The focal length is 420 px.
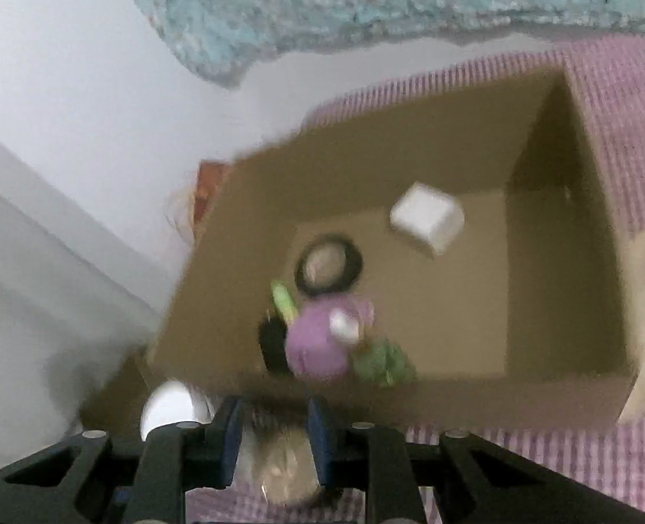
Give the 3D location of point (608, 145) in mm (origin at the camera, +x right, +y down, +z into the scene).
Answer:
(259, -110, 314)

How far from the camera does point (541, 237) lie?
308 mm

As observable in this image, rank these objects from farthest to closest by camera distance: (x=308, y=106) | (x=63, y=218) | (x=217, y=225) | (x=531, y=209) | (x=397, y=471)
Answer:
(x=308, y=106)
(x=63, y=218)
(x=217, y=225)
(x=531, y=209)
(x=397, y=471)

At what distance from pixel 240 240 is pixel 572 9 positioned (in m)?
0.838

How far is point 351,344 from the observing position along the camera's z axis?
24.7cm

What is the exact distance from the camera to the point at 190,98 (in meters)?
1.022

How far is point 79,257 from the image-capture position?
103.6 centimetres

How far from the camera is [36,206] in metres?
0.822

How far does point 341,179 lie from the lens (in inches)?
15.28

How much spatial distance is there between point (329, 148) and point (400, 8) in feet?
2.204

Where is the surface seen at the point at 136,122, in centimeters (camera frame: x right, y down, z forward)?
(-41.7, -33.1, 88.6)

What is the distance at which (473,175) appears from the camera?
1.114 feet

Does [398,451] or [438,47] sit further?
[438,47]

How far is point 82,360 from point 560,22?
4.783ft

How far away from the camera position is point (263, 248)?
0.416 meters

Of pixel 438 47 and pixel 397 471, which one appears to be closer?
pixel 397 471

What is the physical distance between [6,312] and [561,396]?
3.762 feet

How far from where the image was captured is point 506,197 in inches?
13.56

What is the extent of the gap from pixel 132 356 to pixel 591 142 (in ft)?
3.986

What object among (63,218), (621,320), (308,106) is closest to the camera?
(621,320)

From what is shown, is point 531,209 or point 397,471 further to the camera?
point 531,209

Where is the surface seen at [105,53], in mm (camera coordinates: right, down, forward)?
(-483, -500, 820)

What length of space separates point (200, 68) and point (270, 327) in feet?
2.969
